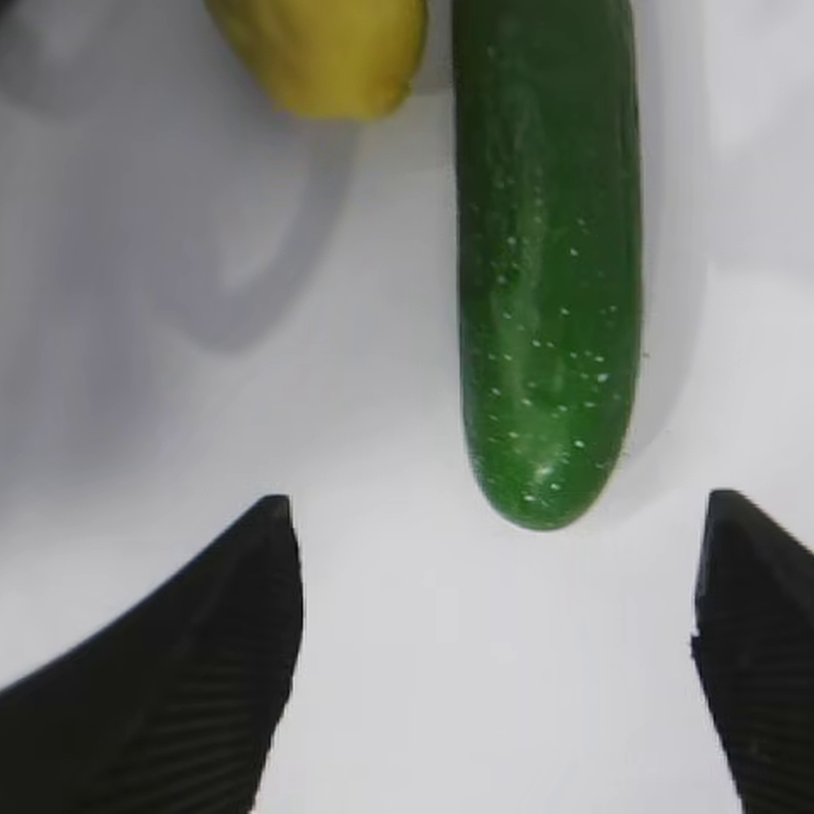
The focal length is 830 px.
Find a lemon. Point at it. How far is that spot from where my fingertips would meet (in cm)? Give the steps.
Where the fingertips would meet: pixel (493, 549), depth ≈ 12.1 cm
Lemon: pixel (326, 46), depth ≈ 18.7 cm
Forward = object depth − fingertip depth = 18.7 − 12.1 = 6.6 cm
Right of the fingertips ≈ -3.8 cm
Down from the fingertips ≈ -9.8 cm
Total distance = √(forward² + right² + down²) = √(6.6² + (-3.8)² + (-9.8)²) = 12.4 cm
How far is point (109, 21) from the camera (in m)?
0.223
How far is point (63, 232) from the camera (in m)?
0.231
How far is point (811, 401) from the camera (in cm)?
22.2
